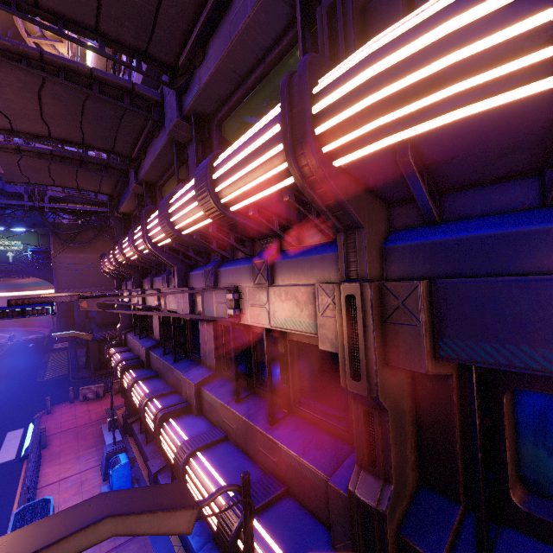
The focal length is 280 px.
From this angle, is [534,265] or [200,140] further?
[200,140]

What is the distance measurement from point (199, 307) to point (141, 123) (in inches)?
261

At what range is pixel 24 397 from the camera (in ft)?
69.8

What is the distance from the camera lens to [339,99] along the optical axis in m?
2.01

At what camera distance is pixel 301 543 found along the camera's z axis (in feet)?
10.6

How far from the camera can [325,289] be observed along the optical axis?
3027 mm

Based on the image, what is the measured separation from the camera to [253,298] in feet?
14.6

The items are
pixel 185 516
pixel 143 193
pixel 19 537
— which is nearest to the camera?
pixel 19 537

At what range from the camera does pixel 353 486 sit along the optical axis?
2676 millimetres

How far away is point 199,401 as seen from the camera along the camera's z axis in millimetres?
6484

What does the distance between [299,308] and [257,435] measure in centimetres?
249

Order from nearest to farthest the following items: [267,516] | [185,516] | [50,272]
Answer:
[185,516], [267,516], [50,272]

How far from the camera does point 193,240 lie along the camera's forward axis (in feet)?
17.0

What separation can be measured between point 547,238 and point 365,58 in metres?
1.74

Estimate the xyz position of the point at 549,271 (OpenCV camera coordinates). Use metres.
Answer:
(1.88, -0.03, 1.91)

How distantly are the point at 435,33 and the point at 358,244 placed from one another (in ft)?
4.89

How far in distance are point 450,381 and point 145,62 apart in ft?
25.8

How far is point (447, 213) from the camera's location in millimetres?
2412

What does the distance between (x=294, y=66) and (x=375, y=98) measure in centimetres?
349

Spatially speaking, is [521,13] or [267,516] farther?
[267,516]

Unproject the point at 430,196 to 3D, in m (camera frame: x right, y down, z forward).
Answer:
(1.34, -0.69, 2.40)

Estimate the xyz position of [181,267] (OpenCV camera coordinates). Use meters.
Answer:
(-2.28, -0.22, 6.67)
